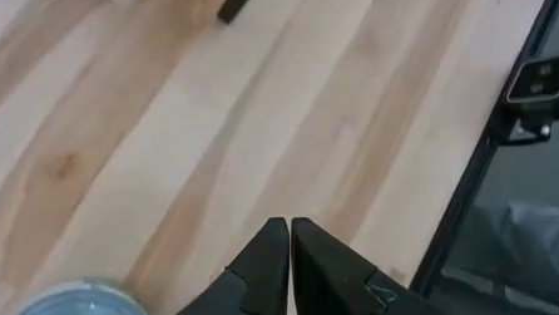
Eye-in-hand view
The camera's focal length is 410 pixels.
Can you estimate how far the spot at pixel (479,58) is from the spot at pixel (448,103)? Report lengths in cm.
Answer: That's roughly 5.1 centimeters.
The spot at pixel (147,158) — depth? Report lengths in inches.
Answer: Depth: 9.4 inches.
